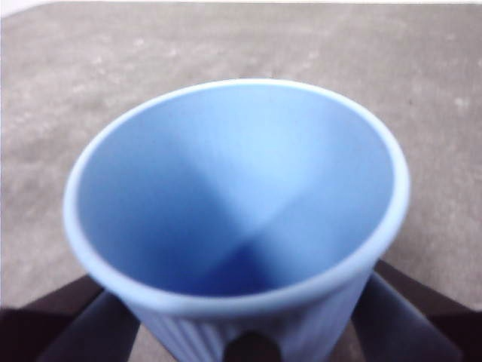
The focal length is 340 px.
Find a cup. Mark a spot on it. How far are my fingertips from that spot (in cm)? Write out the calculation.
Where the fingertips would meet: pixel (246, 245), depth ~ 13.4 cm
Cup: pixel (242, 188), depth ~ 12.6 cm
Ahead = object depth - fingertip depth = 12.6 - 13.4 = -0.8 cm
Right of the fingertips ~ -0.2 cm
Down from the fingertips ~ -2.3 cm
Straight-line distance = sqrt(ahead**2 + right**2 + down**2) = sqrt((-0.8)**2 + (-0.2)**2 + (-2.3)**2) = 2.4 cm
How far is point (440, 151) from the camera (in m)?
0.240
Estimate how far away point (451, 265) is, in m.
0.173
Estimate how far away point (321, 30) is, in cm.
44.5
